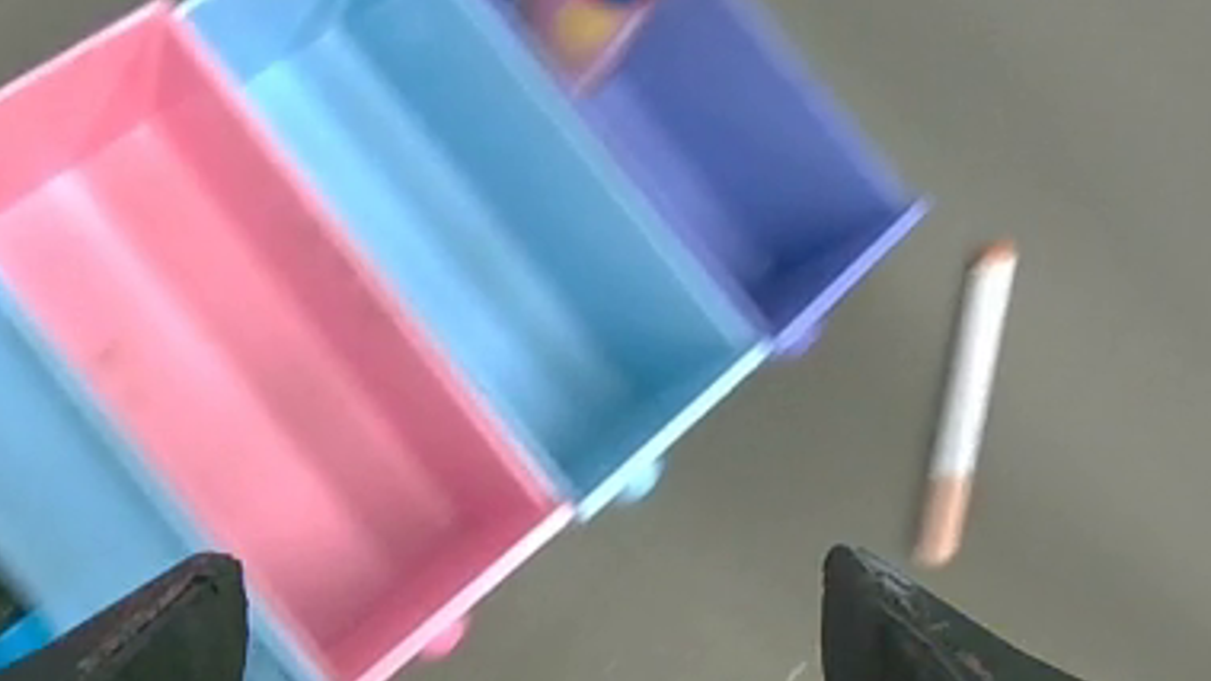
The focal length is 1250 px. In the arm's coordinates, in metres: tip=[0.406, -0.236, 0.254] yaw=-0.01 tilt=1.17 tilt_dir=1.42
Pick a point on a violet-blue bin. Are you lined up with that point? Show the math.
Violet-blue bin: at (710, 113)
Where the gripper would land if lowered vertically: (332, 677)
Gap right in the picture ≈ 0.124 m
Gap up in the picture ≈ 0.190 m
Picture right, in the arm's axes = (cos(yaw), sin(yaw)) = (cos(-0.01), sin(-0.01)) = (1.000, -0.010)
Picture up, in the arm's axes = (-sin(yaw), cos(yaw)) = (0.010, 1.000)
Move = gap right × picture right + gap up × picture up = 0.124 × (1.000, -0.010) + 0.190 × (0.010, 1.000) = (0.126, 0.189) m
New position = tip + move = (0.406, -0.236) + (0.126, 0.189) = (0.532, -0.047) m
Distance to move = √(0.126² + 0.189²) = 0.227 m
Lined up (within 0.02 m)? 0.227 ≥ 0.02, so no
